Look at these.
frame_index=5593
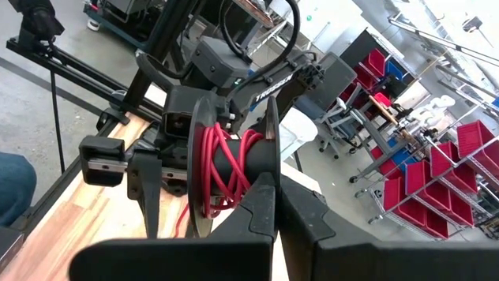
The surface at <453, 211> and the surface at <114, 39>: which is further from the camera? the surface at <453, 211>
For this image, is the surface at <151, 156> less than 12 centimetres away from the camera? no
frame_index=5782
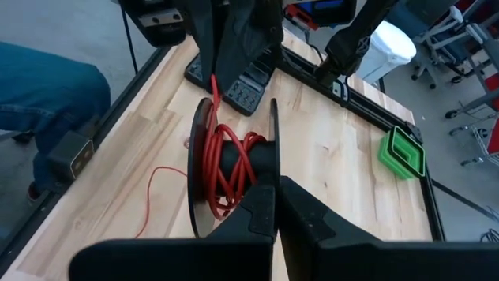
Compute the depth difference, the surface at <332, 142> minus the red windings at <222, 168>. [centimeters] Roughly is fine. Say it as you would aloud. forty-nine centimetres
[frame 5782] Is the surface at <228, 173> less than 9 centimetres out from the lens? no
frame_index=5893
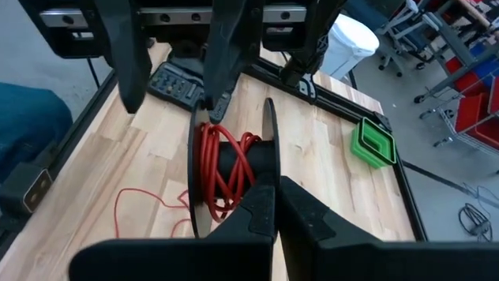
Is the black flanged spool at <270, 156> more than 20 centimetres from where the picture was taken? no
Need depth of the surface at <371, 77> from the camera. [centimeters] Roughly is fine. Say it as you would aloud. two hundred ninety-seven centimetres
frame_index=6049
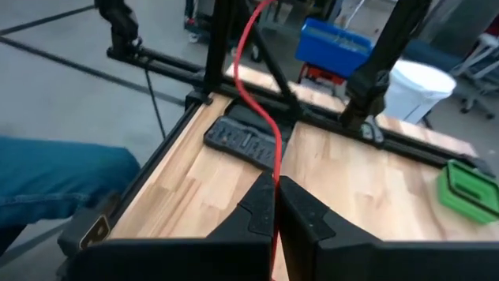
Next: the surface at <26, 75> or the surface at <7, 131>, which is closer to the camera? the surface at <7, 131>
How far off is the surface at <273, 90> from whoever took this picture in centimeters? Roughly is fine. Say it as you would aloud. sixty-seven centimetres
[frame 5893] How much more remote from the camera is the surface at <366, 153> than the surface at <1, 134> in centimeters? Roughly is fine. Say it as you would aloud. twenty-two centimetres
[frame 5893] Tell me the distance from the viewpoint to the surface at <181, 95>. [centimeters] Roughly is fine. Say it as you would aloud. fifty centimetres
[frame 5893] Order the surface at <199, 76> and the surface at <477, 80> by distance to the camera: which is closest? the surface at <199, 76>
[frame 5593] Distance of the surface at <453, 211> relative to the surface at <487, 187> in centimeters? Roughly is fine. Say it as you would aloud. forty-nine centimetres
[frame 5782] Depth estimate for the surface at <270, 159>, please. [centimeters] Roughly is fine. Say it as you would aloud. twelve centimetres
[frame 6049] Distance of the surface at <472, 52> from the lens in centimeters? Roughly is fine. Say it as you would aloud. two hundred thirty-two centimetres
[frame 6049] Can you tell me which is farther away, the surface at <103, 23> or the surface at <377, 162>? the surface at <103, 23>
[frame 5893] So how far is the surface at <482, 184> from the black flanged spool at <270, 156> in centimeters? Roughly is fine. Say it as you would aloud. three hundred sixty-five centimetres
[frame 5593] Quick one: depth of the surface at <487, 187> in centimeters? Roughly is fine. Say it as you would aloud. two hundred ninety-four centimetres
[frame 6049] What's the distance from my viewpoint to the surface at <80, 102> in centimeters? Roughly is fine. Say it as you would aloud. one hundred fifty-six centimetres
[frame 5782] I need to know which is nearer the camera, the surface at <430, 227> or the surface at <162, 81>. the surface at <162, 81>
